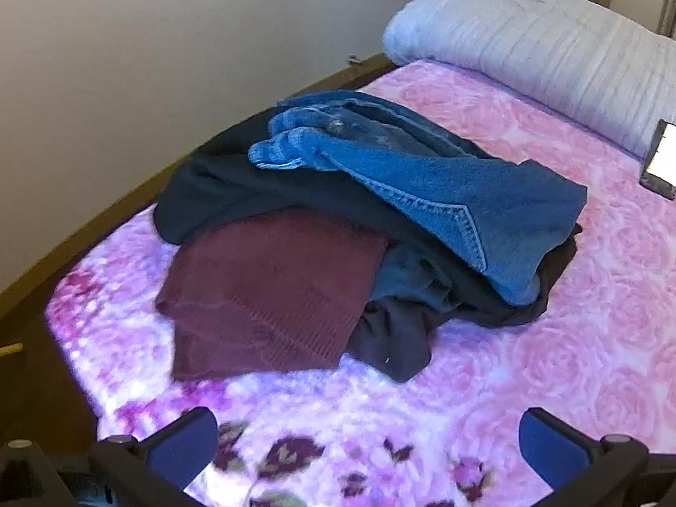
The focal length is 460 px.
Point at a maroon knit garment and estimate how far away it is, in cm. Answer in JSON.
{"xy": [270, 292], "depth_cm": 41.8}
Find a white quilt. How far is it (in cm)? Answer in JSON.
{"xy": [561, 49], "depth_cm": 82.2}
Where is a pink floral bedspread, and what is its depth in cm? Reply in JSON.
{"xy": [345, 451], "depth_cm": 44.1}
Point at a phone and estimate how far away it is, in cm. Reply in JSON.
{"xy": [664, 163], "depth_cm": 74.0}
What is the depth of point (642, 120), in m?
0.763
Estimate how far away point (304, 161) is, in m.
0.426
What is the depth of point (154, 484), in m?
0.073
